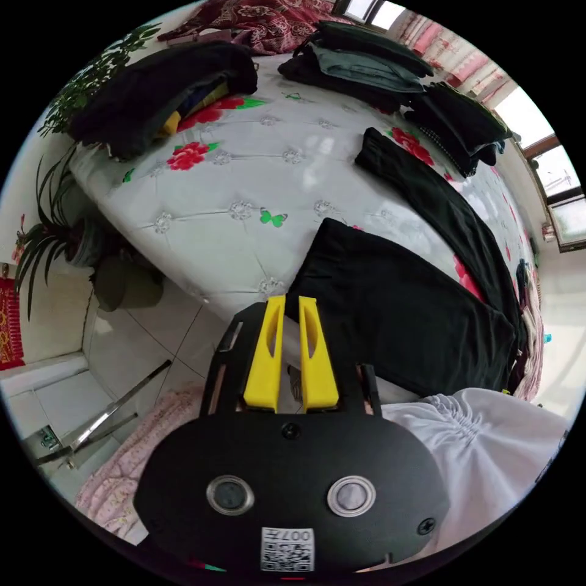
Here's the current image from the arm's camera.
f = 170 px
- the spot at pixel (215, 179) observed depth: 21.5 centimeters.
- distance from camera to the spot at pixel (157, 390): 89.8 centimeters.
- sensor-to-spot at pixel (344, 402) distance: 6.0 centimeters.
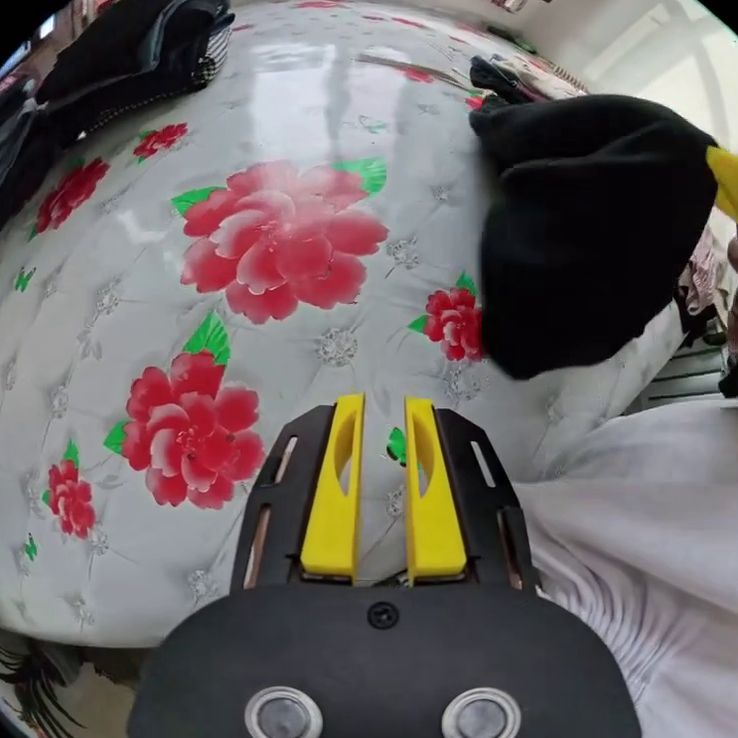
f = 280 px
- the spot at pixel (155, 361) observed depth: 20.5 centimeters.
- distance from camera to the spot at pixel (402, 239): 27.0 centimeters.
- sensor-to-spot at pixel (370, 234) distance: 26.4 centimeters.
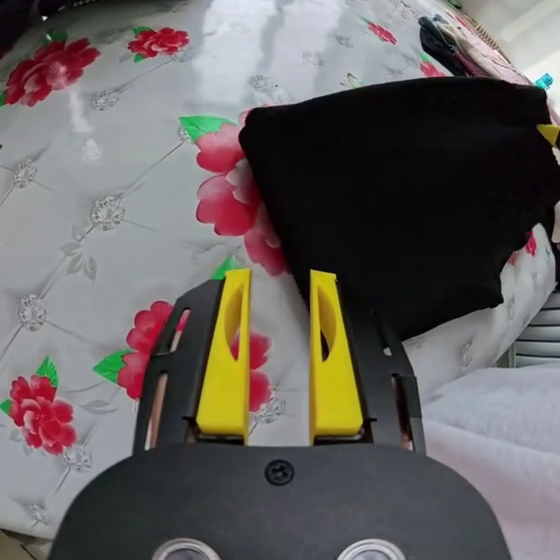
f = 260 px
- the spot at pixel (421, 462) observed depth: 4.6 centimeters.
- distance from camera to the spot at pixel (118, 121): 21.0 centimeters.
- sensor-to-spot at pixel (247, 225) distance: 23.9 centimeters.
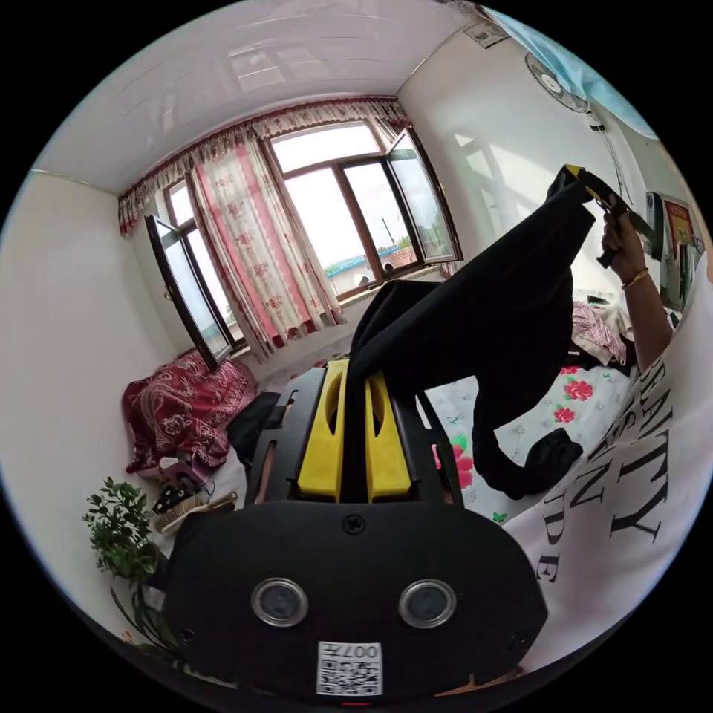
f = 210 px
- the spot at pixel (448, 255) observed depth: 203.5 centimeters.
- distance from camera to the spot at pixel (453, 217): 174.2 centimeters.
- sensor-to-spot at pixel (267, 200) distance: 145.3 centimeters.
